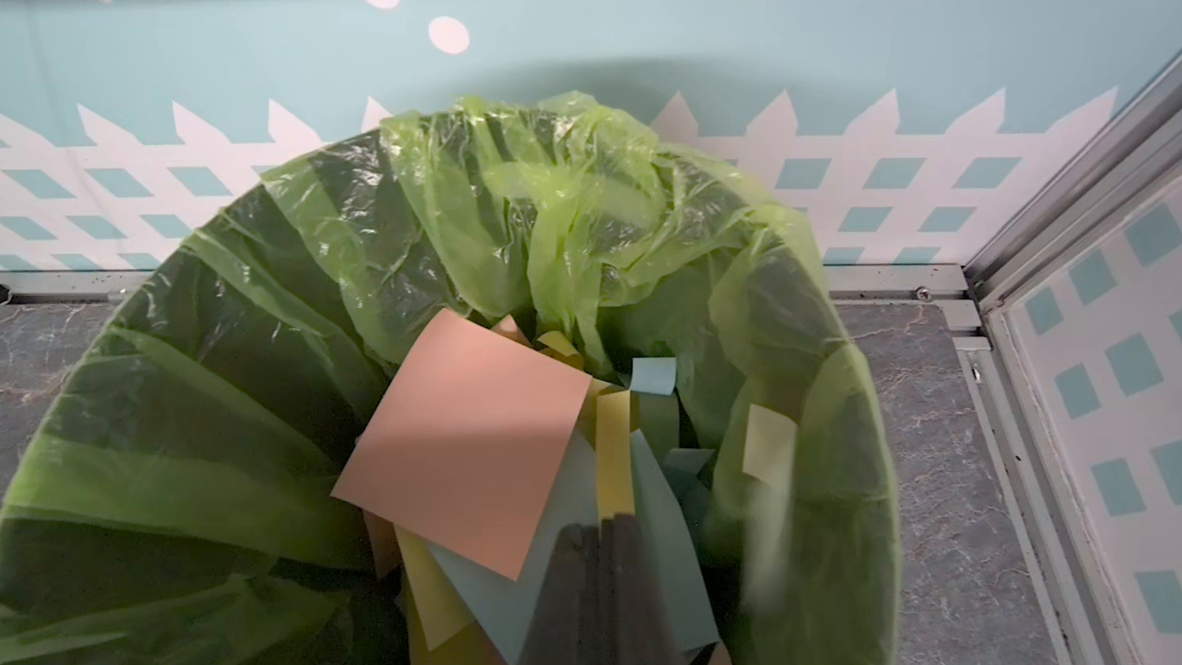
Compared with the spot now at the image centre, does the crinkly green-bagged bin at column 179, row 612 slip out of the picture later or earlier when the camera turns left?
later

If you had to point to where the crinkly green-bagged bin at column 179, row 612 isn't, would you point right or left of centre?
right

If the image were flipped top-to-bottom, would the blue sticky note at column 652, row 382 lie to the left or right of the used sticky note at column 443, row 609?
right

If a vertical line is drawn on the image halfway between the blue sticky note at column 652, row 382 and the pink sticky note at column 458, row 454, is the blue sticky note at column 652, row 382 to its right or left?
right

